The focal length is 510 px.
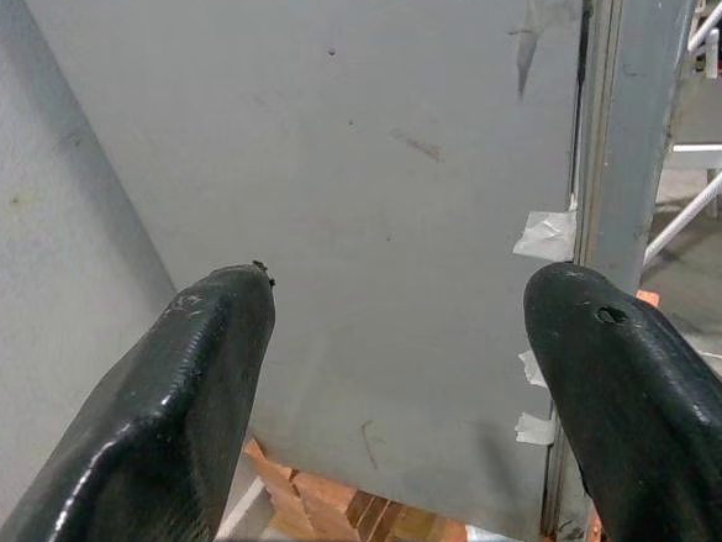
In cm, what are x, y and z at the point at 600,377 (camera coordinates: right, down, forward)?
(3.5, 1.6, 7.3)

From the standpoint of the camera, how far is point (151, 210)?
1.611ft

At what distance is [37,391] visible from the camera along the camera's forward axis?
21.22 inches

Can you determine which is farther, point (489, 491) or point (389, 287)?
point (489, 491)

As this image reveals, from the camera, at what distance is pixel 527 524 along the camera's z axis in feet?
1.867

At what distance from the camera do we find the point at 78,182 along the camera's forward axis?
0.540 metres

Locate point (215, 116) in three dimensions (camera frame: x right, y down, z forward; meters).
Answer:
(-0.113, -0.120, 0.385)

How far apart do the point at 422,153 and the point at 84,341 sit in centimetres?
46.4

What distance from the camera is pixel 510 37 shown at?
9.90 inches

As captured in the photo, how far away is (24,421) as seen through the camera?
0.533m

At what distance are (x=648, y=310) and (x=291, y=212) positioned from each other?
1.182ft

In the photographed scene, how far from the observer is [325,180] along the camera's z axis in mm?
377

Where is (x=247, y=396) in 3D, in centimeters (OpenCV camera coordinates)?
(-1.9, 2.1, 8.6)

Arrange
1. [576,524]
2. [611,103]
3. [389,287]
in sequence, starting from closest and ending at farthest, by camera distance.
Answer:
[611,103], [389,287], [576,524]

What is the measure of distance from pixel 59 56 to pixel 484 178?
362 mm

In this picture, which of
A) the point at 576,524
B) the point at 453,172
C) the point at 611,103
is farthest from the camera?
the point at 576,524

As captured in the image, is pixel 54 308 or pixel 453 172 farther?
pixel 54 308

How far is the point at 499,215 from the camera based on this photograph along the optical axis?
0.325 meters

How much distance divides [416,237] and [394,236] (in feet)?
0.061

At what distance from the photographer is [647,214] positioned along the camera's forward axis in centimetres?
28.1

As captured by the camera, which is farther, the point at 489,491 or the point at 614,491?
the point at 489,491

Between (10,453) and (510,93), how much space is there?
0.591 metres

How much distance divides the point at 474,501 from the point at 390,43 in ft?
1.711
